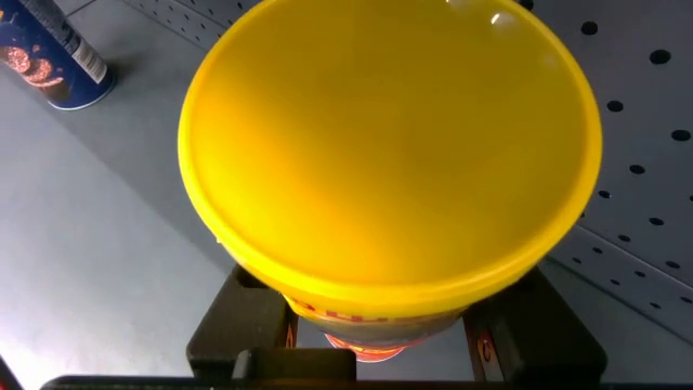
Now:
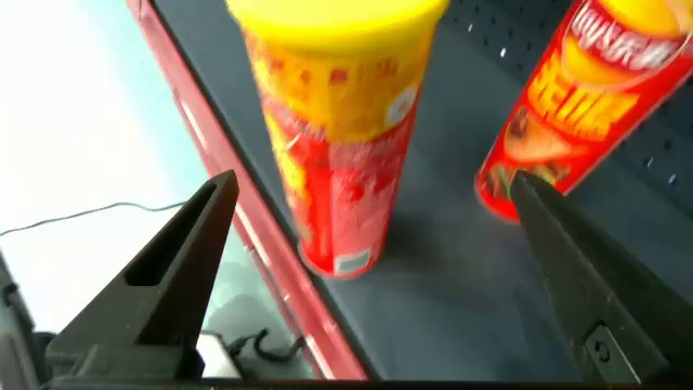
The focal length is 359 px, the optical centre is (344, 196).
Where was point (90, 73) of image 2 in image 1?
out of view
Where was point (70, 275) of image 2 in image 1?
out of view
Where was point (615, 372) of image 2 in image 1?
on the gripper
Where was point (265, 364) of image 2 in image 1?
out of view
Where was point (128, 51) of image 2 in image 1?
out of view
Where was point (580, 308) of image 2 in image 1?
on the gripper
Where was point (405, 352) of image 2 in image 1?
out of view
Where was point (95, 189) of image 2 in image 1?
out of view
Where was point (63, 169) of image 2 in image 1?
out of view
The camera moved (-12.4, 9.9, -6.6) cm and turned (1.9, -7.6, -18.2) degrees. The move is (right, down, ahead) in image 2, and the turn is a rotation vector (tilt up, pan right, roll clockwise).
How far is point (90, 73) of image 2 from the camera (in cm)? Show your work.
In image 1: out of view, so can't triangulate
Estimated depth ≈ 164.1 cm
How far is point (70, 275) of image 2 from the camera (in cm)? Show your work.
In image 1: out of view, so can't triangulate
Estimated depth ≈ 120.4 cm
